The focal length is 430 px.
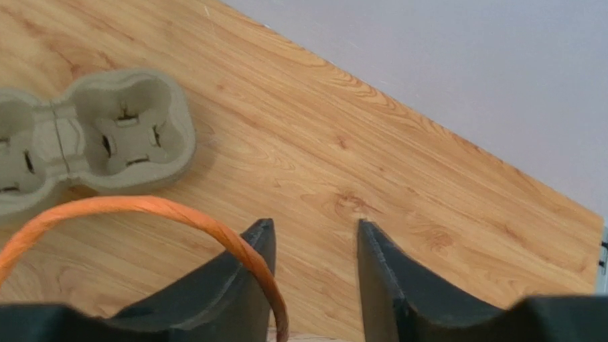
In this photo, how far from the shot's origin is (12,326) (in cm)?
3.4

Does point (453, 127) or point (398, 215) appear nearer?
point (398, 215)

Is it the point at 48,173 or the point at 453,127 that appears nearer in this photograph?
the point at 48,173

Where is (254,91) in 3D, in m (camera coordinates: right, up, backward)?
(-0.055, 0.089, -0.490)

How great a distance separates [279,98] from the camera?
49.7 cm

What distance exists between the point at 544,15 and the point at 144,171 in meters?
0.365

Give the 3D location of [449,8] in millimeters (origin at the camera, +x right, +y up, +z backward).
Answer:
(134, 148, -393)

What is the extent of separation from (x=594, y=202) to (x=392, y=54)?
14.15 inches

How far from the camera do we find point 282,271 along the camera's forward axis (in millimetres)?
445

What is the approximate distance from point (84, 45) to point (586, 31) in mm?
473

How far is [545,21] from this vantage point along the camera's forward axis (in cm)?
36.6

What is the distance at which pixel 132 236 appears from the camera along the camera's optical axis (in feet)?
1.356

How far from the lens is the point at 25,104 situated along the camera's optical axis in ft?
1.181

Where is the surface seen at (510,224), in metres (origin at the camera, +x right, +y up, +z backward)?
(0.267, -0.069, -0.546)

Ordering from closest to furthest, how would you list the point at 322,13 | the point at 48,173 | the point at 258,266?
the point at 258,266 → the point at 48,173 → the point at 322,13

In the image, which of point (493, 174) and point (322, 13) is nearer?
point (322, 13)

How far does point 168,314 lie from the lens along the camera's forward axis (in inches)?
2.82

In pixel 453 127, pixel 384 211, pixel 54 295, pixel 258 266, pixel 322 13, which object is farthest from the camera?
pixel 453 127

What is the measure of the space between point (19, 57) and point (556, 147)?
0.588m

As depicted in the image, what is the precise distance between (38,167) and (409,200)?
37.9 cm

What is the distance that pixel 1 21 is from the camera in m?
0.431

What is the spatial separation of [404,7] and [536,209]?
0.336 meters

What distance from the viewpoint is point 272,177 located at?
46.9 cm
